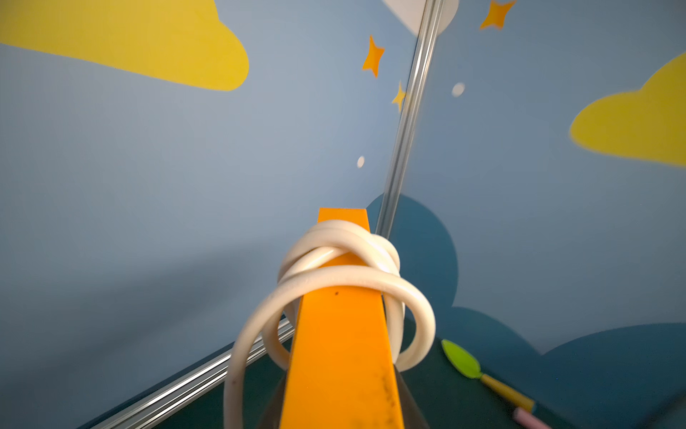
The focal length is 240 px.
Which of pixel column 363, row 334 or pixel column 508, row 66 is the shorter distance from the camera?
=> pixel column 363, row 334
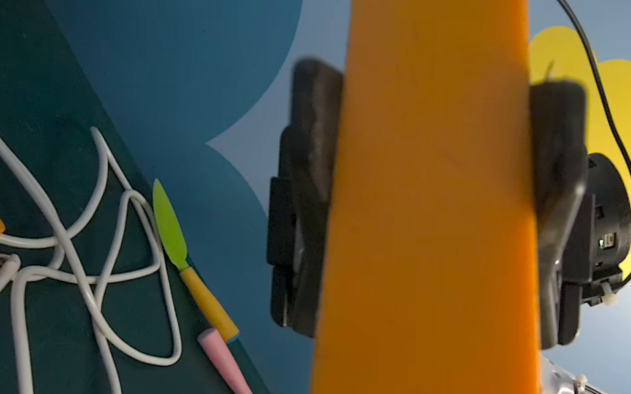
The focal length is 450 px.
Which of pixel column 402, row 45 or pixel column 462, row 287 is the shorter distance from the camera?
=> pixel column 462, row 287
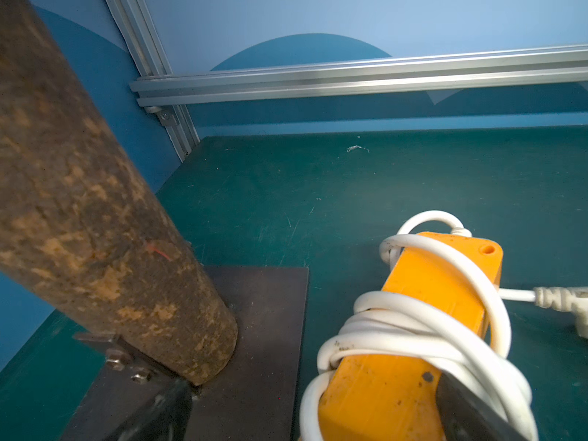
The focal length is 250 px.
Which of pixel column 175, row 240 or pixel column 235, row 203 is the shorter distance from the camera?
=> pixel column 175, row 240
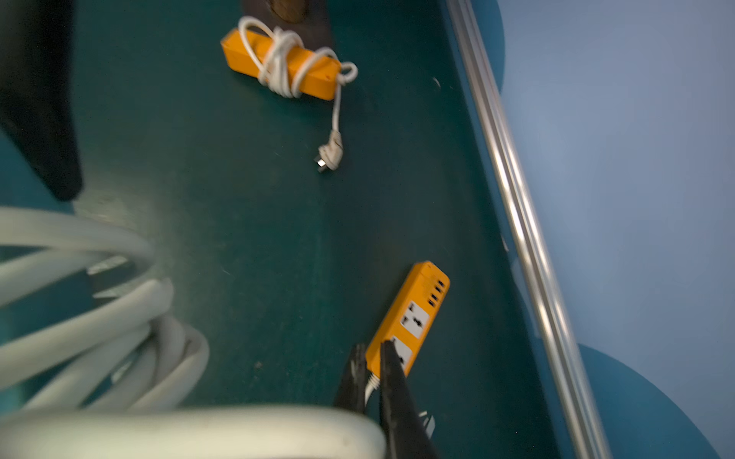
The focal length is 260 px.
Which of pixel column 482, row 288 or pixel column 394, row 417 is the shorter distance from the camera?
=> pixel column 394, row 417
